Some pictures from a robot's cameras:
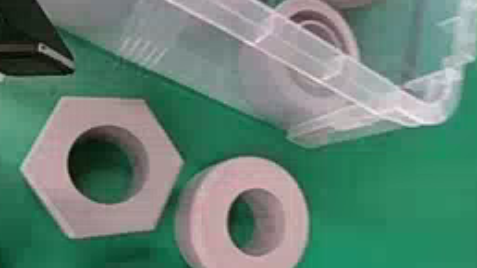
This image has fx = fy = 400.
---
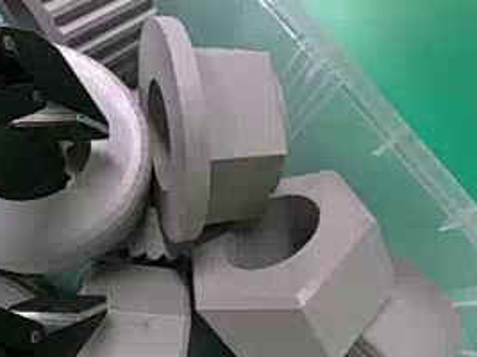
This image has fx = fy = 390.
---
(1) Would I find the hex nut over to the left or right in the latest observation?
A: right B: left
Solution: A
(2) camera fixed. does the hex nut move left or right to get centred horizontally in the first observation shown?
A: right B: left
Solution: A
